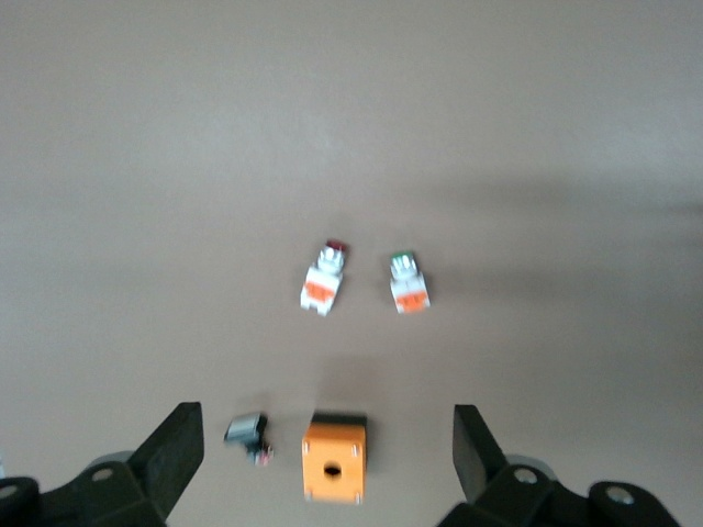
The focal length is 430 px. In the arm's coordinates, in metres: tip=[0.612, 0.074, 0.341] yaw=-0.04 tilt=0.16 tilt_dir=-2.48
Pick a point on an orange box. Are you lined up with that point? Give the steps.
Orange box: at (335, 436)
Spot straight below the gripper: (382, 265)
Gap right in the image ≈ -0.054 m
Gap up in the image ≈ -0.198 m
Image right, in the arm's axes = (cos(yaw), sin(yaw)) = (cos(-0.04), sin(-0.04)) = (0.999, -0.040)
Image up, in the arm's axes = (-sin(yaw), cos(yaw)) = (0.040, 0.999)
Move = gap right × image right + gap up × image up = -0.054 × (0.999, -0.040) + (-0.198) × (0.040, 0.999) = (-0.062, -0.196) m
New position = tip + move = (0.612, 0.074) + (-0.062, -0.196) = (0.550, -0.122) m
Length of the move = √((-0.062)² + (-0.196)²) = 0.206 m
Lined up (within 0.02 m)? 0.206 ≥ 0.02, so no
